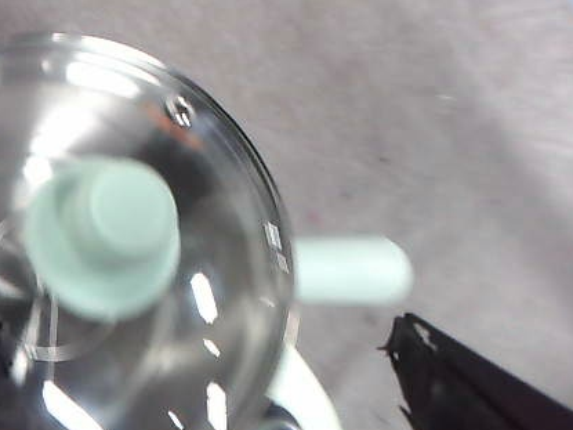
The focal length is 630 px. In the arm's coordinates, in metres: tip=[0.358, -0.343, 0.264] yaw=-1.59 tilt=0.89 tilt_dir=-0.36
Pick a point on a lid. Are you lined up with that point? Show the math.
Lid: at (55, 181)
Spot straight below the gripper: (89, 405)
Offset right in the image ~ -0.025 m
Offset up in the image ~ 0.057 m
Image right, in the arm's axes = (cos(yaw), sin(yaw)) = (cos(-1.59), sin(-1.59)) = (-0.019, -1.000)
Image up, in the arm's axes = (-sin(yaw), cos(yaw)) = (1.000, -0.019)
Move = offset right * image right + offset up * image up = -0.025 * (-0.019, -1.000) + 0.057 * (1.000, -0.019) = (0.057, 0.024) m
New position = tip + move = (0.358, -0.343) + (0.057, 0.024) = (0.415, -0.319) m
Length of the move = sqrt(0.057**2 + 0.024**2) = 0.062 m
Lined up (within 0.02 m)? 0.062 >= 0.02, so no
